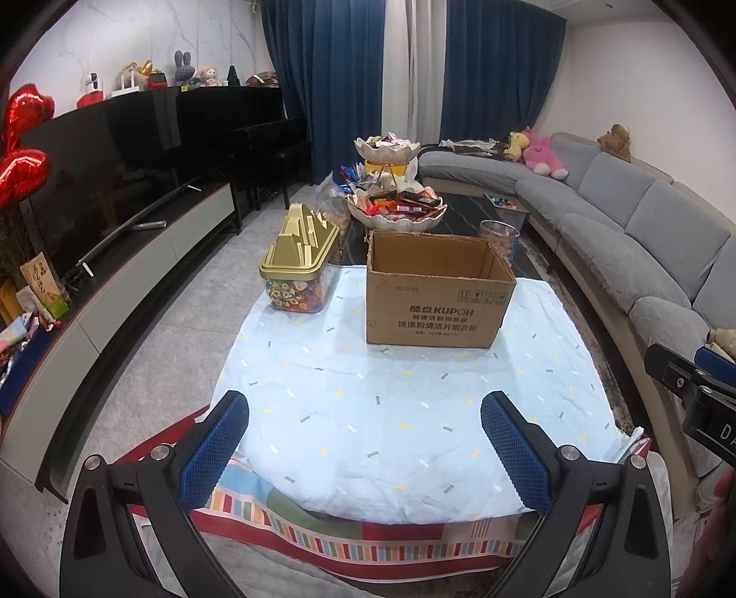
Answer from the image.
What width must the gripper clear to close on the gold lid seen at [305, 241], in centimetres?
I'd say 10 centimetres.

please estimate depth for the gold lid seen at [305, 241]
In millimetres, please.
Maybe 524 millimetres.

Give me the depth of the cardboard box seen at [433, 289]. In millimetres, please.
Somewhere near 407 millimetres.

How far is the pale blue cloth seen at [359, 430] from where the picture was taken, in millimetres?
376 millimetres.

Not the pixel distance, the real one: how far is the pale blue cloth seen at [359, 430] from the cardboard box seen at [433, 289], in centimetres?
About 23 centimetres apart.

